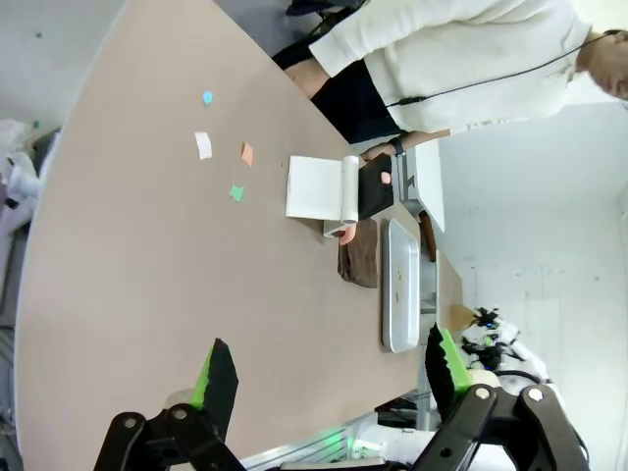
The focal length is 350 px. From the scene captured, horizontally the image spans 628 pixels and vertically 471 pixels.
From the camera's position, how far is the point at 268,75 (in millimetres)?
507

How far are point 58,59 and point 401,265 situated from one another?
1411 millimetres

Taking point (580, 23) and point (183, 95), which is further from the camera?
point (580, 23)

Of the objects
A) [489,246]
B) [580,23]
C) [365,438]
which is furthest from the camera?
[489,246]

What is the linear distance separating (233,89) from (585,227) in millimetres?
4123

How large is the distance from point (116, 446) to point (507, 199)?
4.162m

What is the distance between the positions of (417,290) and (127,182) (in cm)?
99.7

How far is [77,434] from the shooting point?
0.228 m

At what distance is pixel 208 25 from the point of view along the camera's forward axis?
1.277ft

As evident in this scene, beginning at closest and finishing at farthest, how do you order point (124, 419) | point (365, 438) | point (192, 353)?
1. point (124, 419)
2. point (192, 353)
3. point (365, 438)

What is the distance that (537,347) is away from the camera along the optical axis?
3.209 metres

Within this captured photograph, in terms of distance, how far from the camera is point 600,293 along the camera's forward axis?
9.657 ft

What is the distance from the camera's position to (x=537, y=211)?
3531 millimetres

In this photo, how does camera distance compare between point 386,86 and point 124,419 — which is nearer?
point 124,419

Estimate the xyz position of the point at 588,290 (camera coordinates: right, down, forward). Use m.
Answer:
(2.867, 0.395, 3.030)

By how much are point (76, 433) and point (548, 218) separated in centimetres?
429.6

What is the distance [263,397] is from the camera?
45.7 centimetres

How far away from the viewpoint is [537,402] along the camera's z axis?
0.277 ft

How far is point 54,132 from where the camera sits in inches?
32.70

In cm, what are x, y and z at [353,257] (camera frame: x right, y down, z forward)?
(6.7, 0.7, 71.8)

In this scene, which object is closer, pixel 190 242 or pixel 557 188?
pixel 190 242

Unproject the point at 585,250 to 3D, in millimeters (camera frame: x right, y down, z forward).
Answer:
(2904, -37, 3136)

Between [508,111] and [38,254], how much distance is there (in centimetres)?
89.3
